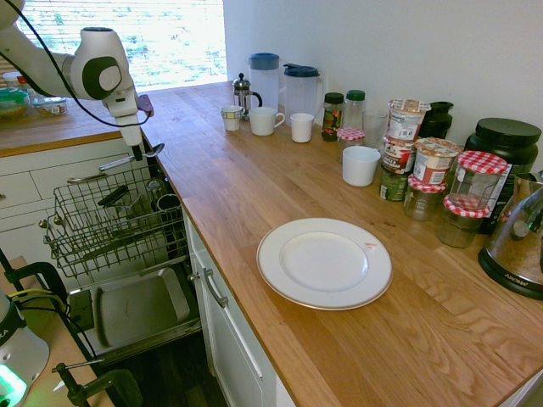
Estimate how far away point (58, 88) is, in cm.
69.0
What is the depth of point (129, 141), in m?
0.81
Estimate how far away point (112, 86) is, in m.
0.72
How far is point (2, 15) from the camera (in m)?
0.49
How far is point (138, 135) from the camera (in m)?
0.81
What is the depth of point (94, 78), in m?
0.68
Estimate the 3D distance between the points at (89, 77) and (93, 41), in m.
0.09
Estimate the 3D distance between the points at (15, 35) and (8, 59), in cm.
5.3
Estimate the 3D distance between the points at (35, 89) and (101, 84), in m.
0.15
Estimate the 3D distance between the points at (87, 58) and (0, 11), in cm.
18.8
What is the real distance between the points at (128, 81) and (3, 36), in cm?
24.4
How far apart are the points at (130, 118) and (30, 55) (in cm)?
21.6
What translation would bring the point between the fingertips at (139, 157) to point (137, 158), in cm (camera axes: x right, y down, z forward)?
-0.3, 0.4, -1.1
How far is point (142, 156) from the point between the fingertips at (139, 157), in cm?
1.4
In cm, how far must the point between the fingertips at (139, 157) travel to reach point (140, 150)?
3.3
